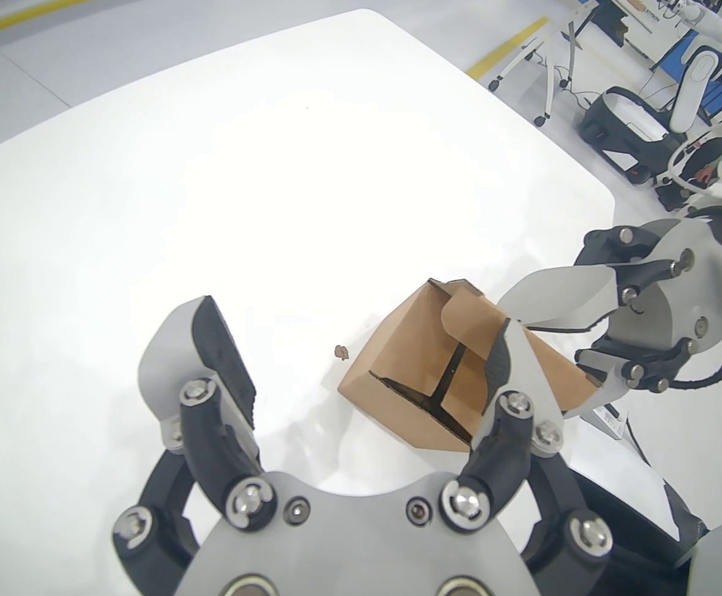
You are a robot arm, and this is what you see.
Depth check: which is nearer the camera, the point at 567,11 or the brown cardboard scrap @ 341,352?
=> brown cardboard scrap @ 341,352
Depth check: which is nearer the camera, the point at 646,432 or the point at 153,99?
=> point at 153,99
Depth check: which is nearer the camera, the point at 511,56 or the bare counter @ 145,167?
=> bare counter @ 145,167
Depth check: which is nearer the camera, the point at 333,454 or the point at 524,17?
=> point at 333,454
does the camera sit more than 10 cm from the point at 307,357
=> Yes
